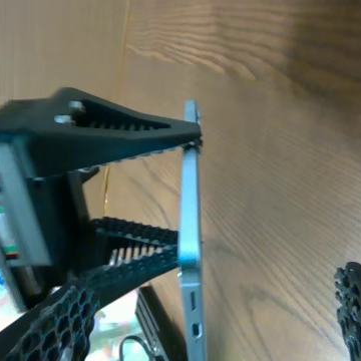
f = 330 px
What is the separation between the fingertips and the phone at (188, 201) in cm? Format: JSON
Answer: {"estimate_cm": 4.0}
